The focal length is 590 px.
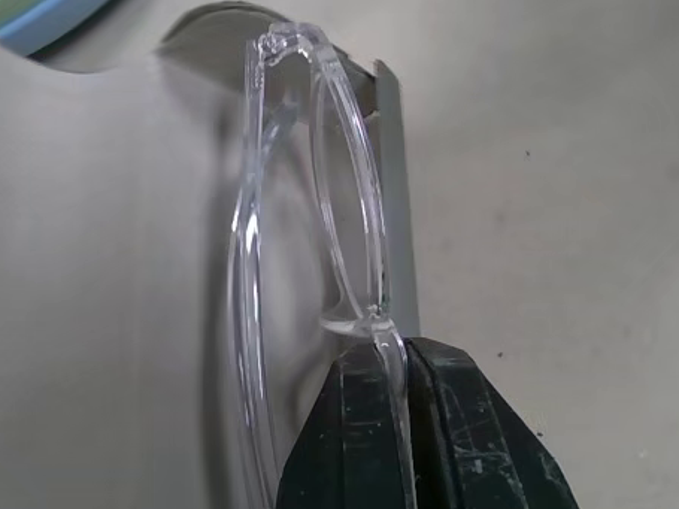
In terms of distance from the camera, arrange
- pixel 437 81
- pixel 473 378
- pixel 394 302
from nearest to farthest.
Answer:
pixel 473 378 < pixel 394 302 < pixel 437 81

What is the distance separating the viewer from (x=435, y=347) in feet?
0.299

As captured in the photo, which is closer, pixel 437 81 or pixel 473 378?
pixel 473 378

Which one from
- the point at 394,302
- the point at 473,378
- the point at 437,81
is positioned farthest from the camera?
the point at 437,81

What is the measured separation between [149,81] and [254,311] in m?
0.075

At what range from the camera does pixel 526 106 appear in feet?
0.493

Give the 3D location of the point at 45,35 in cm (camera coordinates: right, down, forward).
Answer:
(-8.9, -6.6, 17.9)

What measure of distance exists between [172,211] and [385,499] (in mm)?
96

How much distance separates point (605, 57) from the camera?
15.1 cm

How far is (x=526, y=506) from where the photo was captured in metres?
0.060

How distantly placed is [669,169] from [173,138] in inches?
4.66

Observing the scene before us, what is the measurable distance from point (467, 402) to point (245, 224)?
2.90 inches

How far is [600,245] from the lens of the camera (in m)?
0.137

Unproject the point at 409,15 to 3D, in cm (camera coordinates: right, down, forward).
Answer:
(1.9, -6.5, 16.4)

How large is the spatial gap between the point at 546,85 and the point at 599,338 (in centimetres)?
6.5

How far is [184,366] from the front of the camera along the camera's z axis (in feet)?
0.417

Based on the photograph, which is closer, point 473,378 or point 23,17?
point 473,378

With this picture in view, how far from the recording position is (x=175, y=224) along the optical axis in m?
0.138

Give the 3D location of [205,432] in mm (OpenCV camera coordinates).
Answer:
(-28, 37, 121)

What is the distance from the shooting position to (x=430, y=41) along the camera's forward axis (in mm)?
160

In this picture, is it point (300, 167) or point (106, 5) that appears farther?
point (106, 5)

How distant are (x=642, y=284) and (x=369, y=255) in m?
0.063

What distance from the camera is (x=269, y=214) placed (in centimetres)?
13.3
